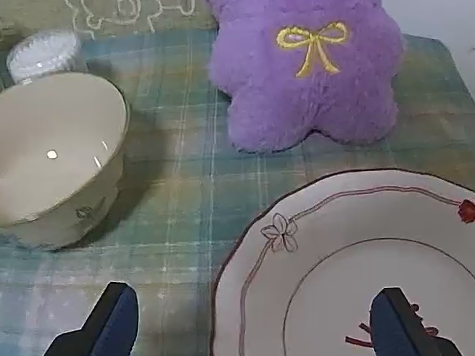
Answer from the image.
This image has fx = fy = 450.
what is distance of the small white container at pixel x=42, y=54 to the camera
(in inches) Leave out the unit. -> 11.1
